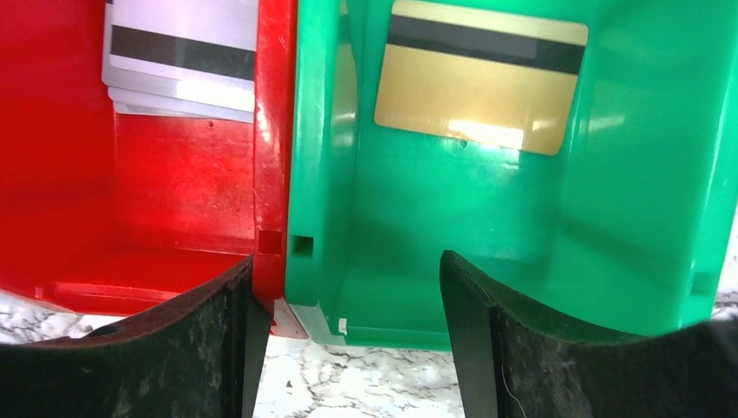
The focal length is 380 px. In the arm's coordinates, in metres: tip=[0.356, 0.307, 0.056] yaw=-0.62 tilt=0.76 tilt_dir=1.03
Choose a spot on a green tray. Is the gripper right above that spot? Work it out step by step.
Green tray: pixel (593, 225)
Spot straight below the gripper: (365, 243)
Offset right in the picture ≈ 0.098 m
Offset up in the picture ≈ 0.011 m
Picture right, in the arm's axes = (cos(yaw), sin(yaw)) = (cos(-0.62), sin(-0.62)) = (0.814, -0.581)
Picture up, in the arm's axes = (-sin(yaw), cos(yaw)) = (0.581, 0.814)
Move = offset right × picture right + offset up × picture up = 0.098 × (0.814, -0.581) + 0.011 × (0.581, 0.814) = (0.086, -0.048) m
Target = tip + move = (0.356, 0.307) + (0.086, -0.048) = (0.442, 0.259) m
Distance to move = √(0.086² + (-0.048)²) = 0.098 m
Lined up (within 0.02 m)? 0.098 ≥ 0.02, so no
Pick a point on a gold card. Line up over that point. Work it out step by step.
Gold card: pixel (480, 67)
Spot straight below the gripper: (365, 243)
Offset right in the picture ≈ 0.052 m
Offset up in the picture ≈ 0.079 m
Picture right, in the arm's axes = (cos(yaw), sin(yaw)) = (cos(-0.62), sin(-0.62)) = (0.814, -0.581)
Picture up, in the arm's axes = (-sin(yaw), cos(yaw)) = (0.581, 0.814)
Move = offset right × picture right + offset up × picture up = 0.052 × (0.814, -0.581) + 0.079 × (0.581, 0.814) = (0.088, 0.034) m
Target = tip + move = (0.356, 0.307) + (0.088, 0.034) = (0.444, 0.341) m
Distance to move = √(0.088² + 0.034²) = 0.094 m
Lined up before the move (within 0.02 m)? 0.094 ≥ 0.02, so no
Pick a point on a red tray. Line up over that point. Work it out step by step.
Red tray: pixel (144, 196)
Spot straight below the gripper: (365, 243)
Offset right in the picture ≈ -0.106 m
Offset up in the picture ≈ 0.024 m
Picture right, in the arm's axes = (cos(yaw), sin(yaw)) = (cos(-0.62), sin(-0.62)) = (0.814, -0.581)
Picture up, in the arm's axes = (-sin(yaw), cos(yaw)) = (0.581, 0.814)
Move = offset right × picture right + offset up × picture up = -0.106 × (0.814, -0.581) + 0.024 × (0.581, 0.814) = (-0.072, 0.081) m
Target = tip + move = (0.356, 0.307) + (-0.072, 0.081) = (0.284, 0.388) m
Distance to move = √((-0.072)² + 0.081²) = 0.108 m
Lined up before the move (within 0.02 m)? 0.108 ≥ 0.02, so no
